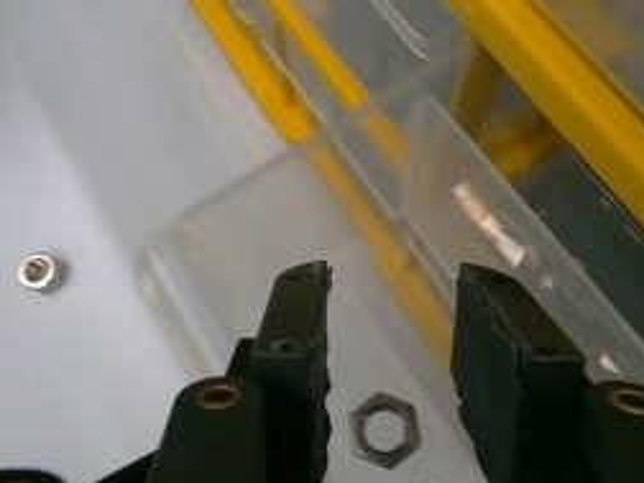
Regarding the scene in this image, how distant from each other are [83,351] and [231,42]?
0.210 metres

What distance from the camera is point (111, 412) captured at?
0.301m

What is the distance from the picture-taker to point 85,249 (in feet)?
1.114

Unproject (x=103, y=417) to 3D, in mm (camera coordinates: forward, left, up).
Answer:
(301, 119, -96)

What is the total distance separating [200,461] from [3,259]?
0.336 m

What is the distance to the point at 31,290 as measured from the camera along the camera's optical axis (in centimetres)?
33.1

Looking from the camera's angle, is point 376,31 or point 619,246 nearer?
point 376,31

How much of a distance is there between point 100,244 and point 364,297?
0.534 ft

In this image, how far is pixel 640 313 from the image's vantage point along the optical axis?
20.7cm

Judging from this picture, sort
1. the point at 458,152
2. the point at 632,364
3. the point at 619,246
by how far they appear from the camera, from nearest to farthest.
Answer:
the point at 632,364
the point at 458,152
the point at 619,246

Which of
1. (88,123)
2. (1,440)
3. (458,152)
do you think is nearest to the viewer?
(458,152)

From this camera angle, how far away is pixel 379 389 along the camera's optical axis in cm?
29.7

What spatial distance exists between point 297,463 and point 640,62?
98 millimetres

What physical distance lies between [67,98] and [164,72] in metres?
0.067

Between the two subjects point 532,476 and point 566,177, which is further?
point 566,177

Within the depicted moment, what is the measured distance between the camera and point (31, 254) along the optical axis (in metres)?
0.340

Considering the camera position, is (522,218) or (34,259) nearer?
(522,218)

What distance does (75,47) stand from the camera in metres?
0.399

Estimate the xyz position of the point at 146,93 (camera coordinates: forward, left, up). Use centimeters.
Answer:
(38.0, 11.7, 9.9)

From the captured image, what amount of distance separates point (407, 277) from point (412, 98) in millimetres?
176

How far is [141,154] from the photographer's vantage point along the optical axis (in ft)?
1.190

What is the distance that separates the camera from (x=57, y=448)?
29.6 centimetres

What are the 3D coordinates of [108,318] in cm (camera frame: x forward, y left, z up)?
(32.2, 12.3, -4.4)
